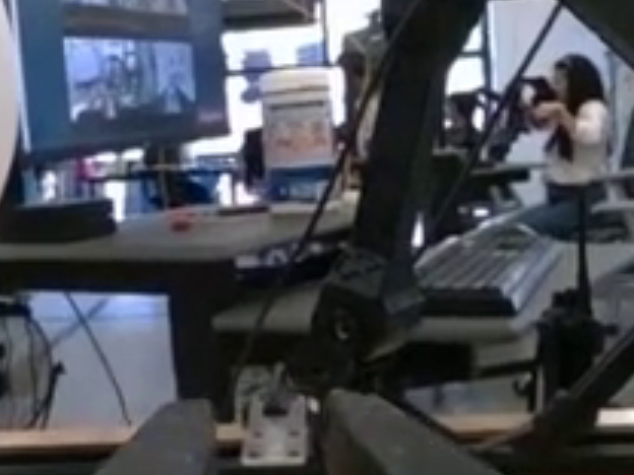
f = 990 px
nearer of the surface at x=86, y=339 and the surface at x=71, y=455	the surface at x=71, y=455
the surface at x=114, y=318 z-depth	344.9 cm
the surface at x=385, y=226 z distance from camera	73.9 cm
the surface at x=394, y=299 z-depth	75.8 cm
the surface at x=339, y=360 camera range	76.6 cm
